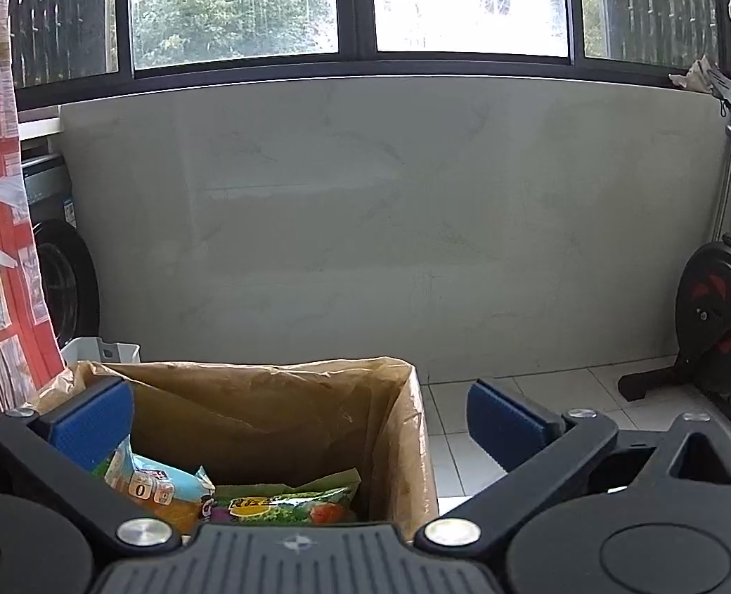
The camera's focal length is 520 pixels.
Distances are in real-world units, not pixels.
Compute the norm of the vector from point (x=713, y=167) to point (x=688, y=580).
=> 2.00 m.
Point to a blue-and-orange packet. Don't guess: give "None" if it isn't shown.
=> (x=152, y=482)
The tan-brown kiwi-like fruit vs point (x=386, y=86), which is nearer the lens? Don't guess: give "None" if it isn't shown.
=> None
